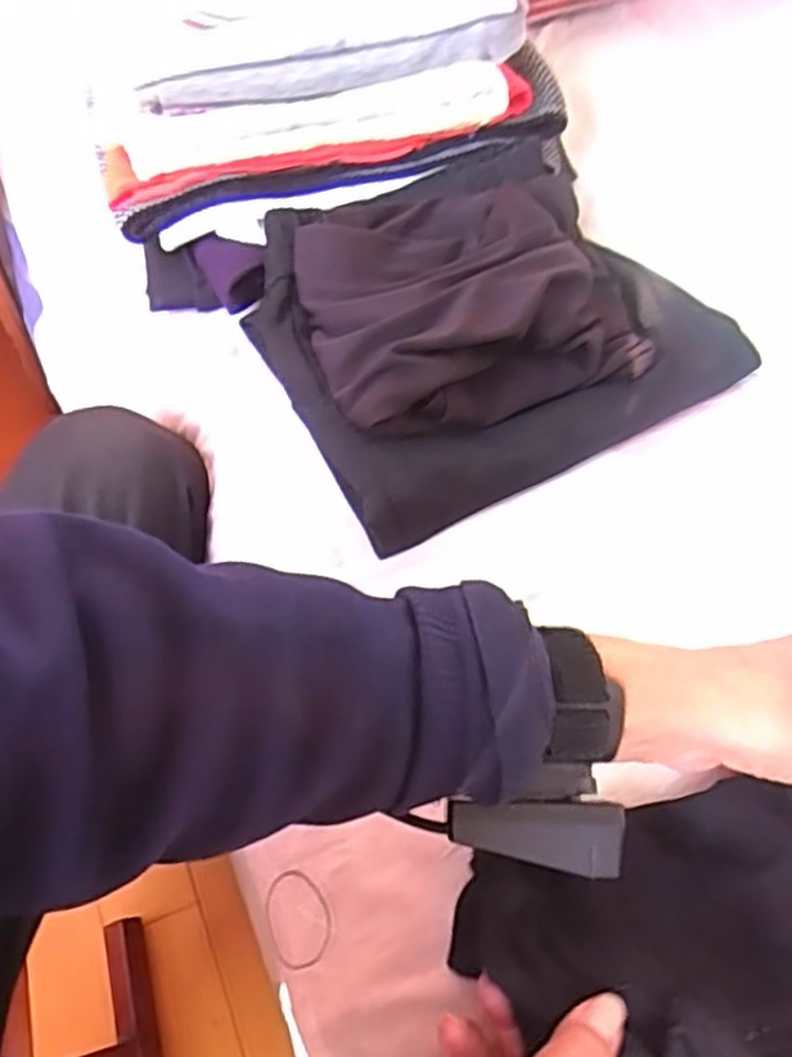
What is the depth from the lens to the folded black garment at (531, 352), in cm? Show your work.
Edges: (348, 505), (727, 316)
Real span parallel to the image plane ≈ 25.9 cm
Apparent span = √((727 - 348)² + (505 - 316)²) = 424 px
Focal length ≈ 820 px
Distance = focal length × real span / apparent span = 820 × 25.9 / 424 = 50.1 cm
